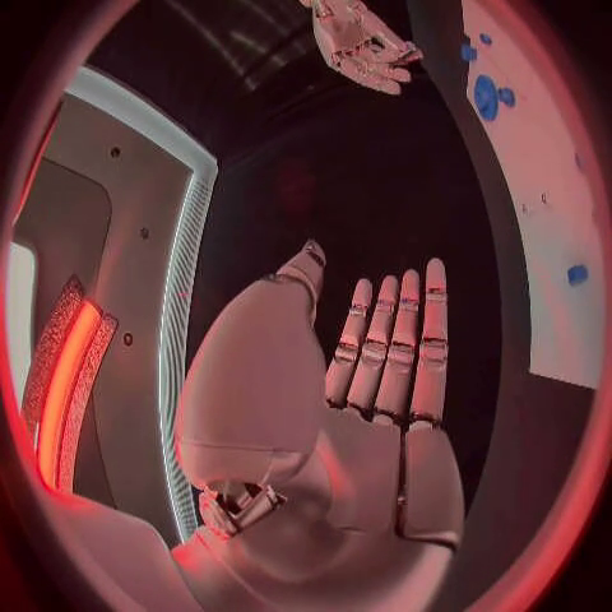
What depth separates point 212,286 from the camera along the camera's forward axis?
1.08 m

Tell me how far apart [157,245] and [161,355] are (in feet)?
2.43

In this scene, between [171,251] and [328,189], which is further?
[171,251]

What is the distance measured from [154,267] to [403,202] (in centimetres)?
172.3

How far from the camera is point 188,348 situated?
1.11 meters

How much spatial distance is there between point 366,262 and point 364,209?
0.616 ft

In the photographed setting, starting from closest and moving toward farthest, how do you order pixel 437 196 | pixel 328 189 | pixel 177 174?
pixel 437 196
pixel 328 189
pixel 177 174

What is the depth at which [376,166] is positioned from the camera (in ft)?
2.13

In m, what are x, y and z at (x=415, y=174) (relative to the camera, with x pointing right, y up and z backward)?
(0.446, 0.443, -0.565)

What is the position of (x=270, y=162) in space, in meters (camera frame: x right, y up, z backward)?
(-0.247, 0.751, -0.973)

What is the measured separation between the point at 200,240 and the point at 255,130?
89.4 centimetres

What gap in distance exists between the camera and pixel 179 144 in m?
1.03

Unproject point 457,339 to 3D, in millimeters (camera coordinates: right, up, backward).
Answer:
(461, -85, -416)

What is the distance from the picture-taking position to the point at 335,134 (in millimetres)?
771

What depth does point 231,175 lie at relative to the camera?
3.908 feet

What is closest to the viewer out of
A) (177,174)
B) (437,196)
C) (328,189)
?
(437,196)

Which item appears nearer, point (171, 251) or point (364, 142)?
point (364, 142)

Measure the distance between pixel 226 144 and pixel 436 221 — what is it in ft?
5.69

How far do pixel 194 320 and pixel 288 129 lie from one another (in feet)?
4.27

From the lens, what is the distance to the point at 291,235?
2.666ft

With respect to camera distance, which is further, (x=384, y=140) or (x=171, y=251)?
(x=171, y=251)

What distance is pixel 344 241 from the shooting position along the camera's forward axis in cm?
68.2

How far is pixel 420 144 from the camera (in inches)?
21.98
